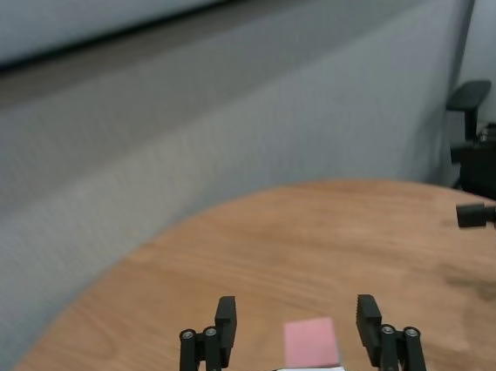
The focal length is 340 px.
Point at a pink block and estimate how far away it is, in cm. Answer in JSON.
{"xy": [310, 344], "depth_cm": 19.5}
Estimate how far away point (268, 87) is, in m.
0.559
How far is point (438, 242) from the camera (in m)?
0.359
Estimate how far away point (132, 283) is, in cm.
40.4
